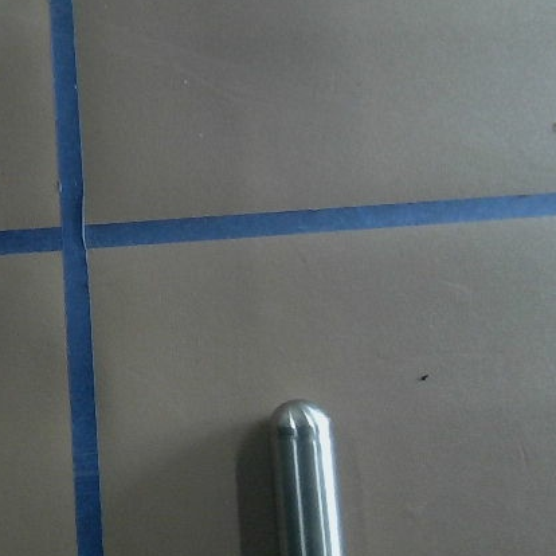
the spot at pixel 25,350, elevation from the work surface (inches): 0.0
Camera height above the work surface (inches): 9.9
